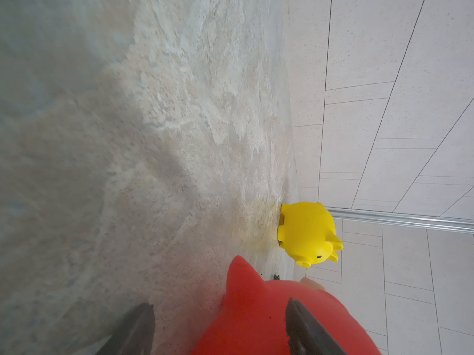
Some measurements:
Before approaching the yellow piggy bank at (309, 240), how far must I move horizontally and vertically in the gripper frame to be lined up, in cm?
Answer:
right 15.9 cm, then down 16.3 cm
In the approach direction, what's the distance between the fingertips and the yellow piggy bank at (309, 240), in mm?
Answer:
~237 mm
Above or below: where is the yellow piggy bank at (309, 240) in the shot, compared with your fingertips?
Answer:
above
